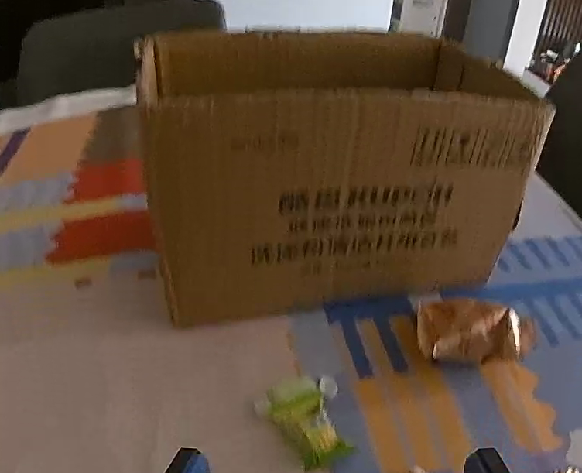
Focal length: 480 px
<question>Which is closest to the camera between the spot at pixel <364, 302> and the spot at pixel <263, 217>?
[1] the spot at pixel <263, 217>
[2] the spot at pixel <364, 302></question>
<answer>1</answer>
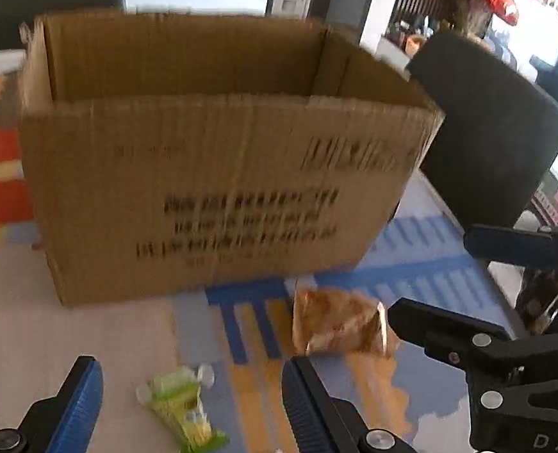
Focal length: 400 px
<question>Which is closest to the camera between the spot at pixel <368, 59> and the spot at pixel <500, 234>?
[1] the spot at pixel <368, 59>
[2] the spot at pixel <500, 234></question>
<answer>2</answer>
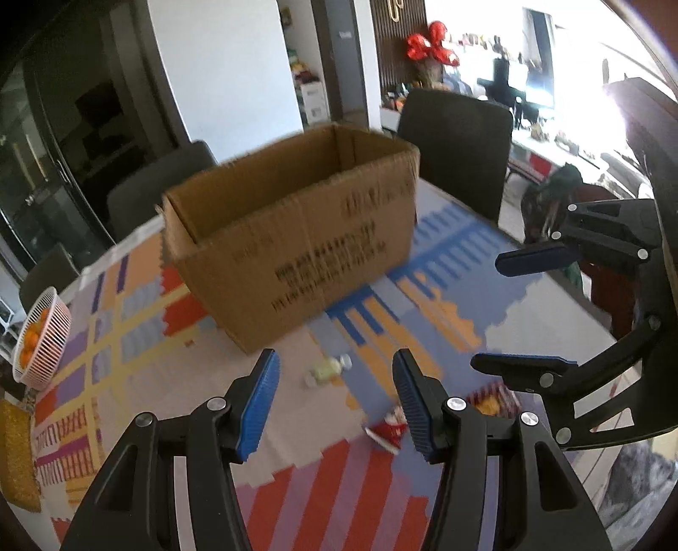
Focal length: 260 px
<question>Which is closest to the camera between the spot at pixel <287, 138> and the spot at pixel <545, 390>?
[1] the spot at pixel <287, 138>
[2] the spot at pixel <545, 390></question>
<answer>2</answer>
